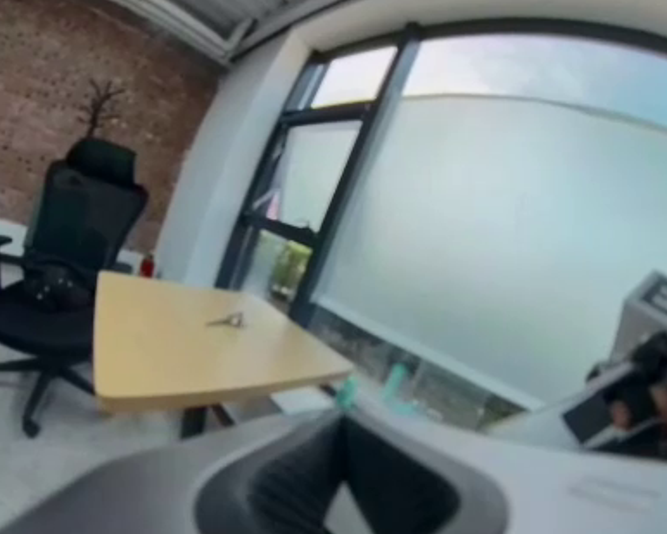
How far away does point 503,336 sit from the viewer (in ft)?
2.858

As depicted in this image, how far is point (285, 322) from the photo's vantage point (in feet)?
3.017

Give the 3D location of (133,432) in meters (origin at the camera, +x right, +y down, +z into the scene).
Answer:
(-0.882, 0.714, 0.856)

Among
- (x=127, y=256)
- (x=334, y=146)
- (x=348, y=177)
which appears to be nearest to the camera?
(x=348, y=177)

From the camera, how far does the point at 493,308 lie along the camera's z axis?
916 millimetres

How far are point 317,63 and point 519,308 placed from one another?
2.358m

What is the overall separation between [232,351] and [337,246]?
936mm

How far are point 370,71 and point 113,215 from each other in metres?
1.838

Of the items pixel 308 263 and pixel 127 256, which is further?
pixel 127 256

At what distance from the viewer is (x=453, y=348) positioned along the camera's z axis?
97.9 centimetres

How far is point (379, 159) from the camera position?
4.561ft

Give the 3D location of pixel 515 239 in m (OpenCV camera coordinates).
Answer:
(0.720, -0.117, 0.907)

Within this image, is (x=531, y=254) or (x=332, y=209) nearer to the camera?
(x=531, y=254)

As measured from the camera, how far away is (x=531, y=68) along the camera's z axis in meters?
0.944

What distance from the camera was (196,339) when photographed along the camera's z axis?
553mm

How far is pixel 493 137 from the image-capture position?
1.026 m

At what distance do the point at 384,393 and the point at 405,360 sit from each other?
19.6 cm

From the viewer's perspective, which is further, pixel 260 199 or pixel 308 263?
pixel 260 199

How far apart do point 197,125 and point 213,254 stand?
5.324 ft

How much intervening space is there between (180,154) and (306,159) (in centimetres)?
158.6

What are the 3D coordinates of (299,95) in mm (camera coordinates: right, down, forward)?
(-281, -1419, 1953)

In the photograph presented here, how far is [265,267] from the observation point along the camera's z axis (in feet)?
6.682

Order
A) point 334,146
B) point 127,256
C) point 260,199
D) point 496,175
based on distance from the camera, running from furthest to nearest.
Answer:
point 127,256, point 260,199, point 334,146, point 496,175
